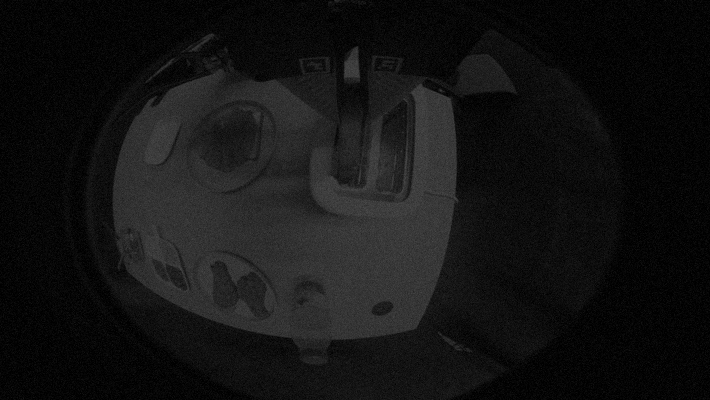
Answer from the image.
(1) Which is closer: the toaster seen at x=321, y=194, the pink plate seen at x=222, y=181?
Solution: toaster
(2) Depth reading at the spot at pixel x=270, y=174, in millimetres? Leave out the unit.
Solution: 323
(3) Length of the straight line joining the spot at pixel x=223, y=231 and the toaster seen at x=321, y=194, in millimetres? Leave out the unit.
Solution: 282
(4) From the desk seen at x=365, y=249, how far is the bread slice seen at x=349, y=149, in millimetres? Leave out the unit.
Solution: 296
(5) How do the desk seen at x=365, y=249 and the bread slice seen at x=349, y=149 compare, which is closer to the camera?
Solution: bread slice
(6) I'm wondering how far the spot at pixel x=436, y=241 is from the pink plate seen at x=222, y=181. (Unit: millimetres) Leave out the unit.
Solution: 504
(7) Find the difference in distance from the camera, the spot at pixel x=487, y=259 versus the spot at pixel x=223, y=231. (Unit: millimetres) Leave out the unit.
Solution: 119
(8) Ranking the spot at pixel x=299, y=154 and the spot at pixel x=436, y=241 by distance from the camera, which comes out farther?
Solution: spot at pixel x=436, y=241
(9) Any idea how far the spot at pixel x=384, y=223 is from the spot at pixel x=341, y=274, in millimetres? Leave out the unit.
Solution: 157
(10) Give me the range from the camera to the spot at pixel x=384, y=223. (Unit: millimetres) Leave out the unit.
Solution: 374
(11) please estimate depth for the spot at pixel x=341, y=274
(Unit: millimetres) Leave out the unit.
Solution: 355
